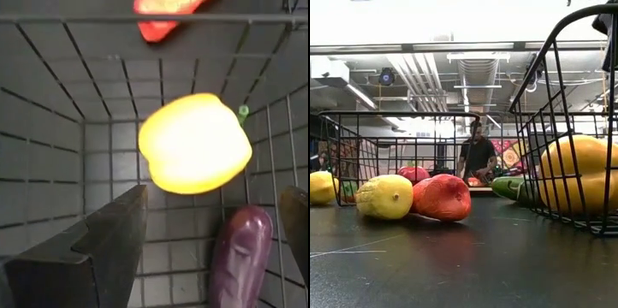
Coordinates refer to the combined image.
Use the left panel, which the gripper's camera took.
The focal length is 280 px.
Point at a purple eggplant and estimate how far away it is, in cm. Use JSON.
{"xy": [239, 255], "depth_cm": 21.9}
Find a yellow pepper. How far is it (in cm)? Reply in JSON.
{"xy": [195, 142], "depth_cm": 19.4}
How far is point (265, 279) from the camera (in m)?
0.257
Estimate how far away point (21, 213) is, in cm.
24.7
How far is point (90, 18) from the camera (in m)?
0.145
